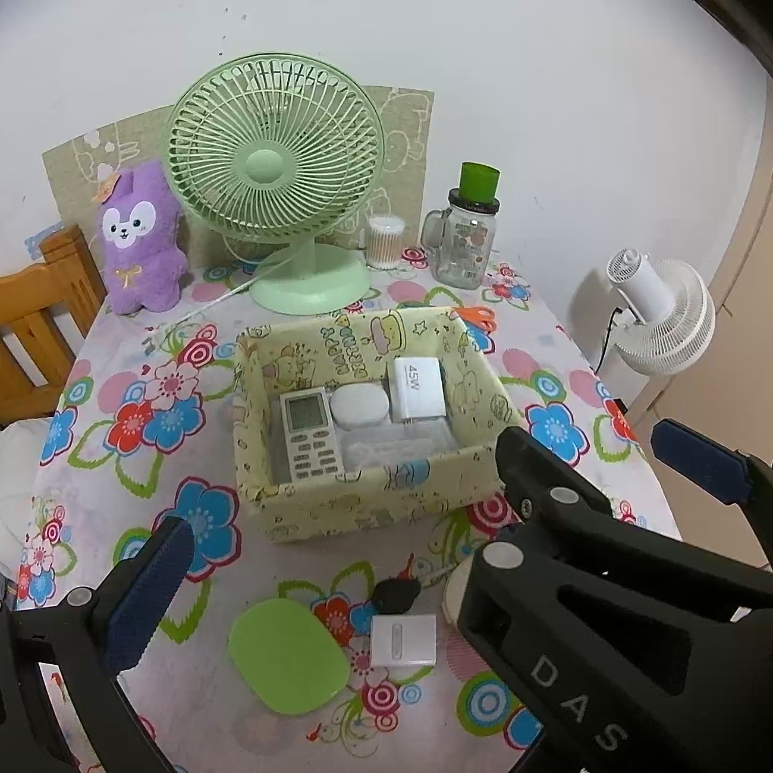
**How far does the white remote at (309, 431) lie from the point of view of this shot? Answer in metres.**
0.317 metres

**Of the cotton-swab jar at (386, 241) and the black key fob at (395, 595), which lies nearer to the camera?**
the black key fob

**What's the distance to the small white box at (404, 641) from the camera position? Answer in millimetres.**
216 millimetres

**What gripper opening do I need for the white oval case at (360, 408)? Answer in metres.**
0.055 metres

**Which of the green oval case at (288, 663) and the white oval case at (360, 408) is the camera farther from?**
the white oval case

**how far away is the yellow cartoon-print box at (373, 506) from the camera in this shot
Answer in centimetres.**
24.3 centimetres

